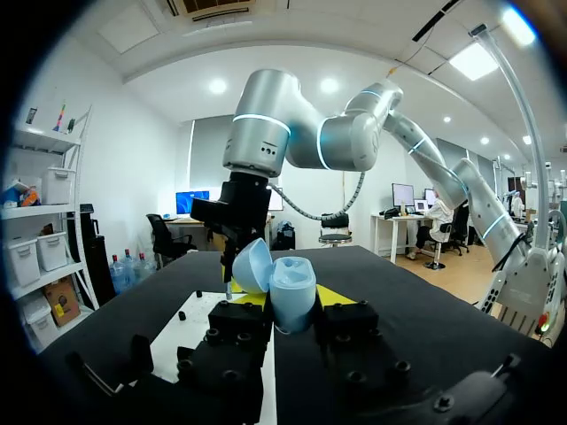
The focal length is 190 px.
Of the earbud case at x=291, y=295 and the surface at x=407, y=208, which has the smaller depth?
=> The earbud case at x=291, y=295
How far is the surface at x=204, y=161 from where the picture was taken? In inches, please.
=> Around 110.0in
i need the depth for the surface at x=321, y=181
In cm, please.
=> Around 286.3cm
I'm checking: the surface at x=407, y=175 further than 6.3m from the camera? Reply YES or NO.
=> NO
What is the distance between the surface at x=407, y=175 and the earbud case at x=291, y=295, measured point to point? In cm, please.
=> Around 344.0cm
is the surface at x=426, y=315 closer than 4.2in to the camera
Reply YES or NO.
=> NO
